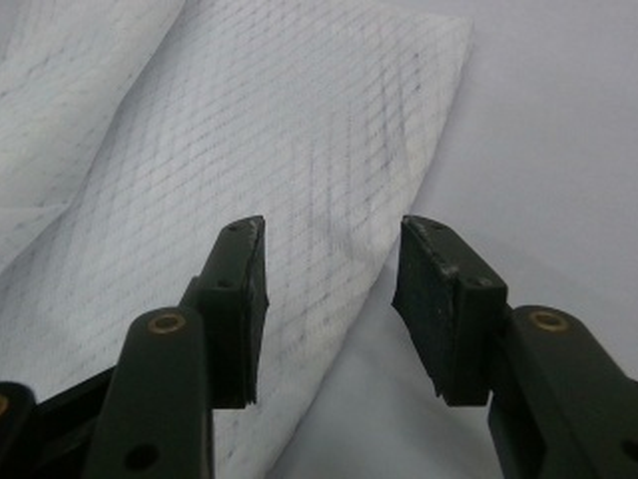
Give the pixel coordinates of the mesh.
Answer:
(286, 120)

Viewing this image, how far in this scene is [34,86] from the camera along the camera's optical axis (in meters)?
0.180

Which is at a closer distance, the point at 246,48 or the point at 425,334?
the point at 425,334

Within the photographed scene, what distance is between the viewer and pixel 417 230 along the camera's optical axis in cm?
9.2

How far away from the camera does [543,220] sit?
127mm

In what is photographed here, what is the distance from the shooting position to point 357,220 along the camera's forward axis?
132 mm

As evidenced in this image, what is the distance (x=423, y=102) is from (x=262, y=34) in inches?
2.93

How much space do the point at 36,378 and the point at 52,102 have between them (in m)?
0.111

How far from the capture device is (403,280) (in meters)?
0.101

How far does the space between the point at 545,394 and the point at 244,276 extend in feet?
0.160

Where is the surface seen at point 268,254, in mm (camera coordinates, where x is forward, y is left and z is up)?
(132, 16, -5)

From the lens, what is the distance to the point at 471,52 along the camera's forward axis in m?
0.157

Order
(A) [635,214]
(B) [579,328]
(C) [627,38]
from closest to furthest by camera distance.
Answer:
1. (B) [579,328]
2. (A) [635,214]
3. (C) [627,38]

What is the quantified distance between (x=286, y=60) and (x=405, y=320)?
11.0 cm

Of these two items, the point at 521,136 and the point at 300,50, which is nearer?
the point at 521,136

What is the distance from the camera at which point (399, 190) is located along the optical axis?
0.439ft

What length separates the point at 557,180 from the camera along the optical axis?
13.1 cm

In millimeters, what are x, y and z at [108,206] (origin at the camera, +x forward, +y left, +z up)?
(150, 74, 12)
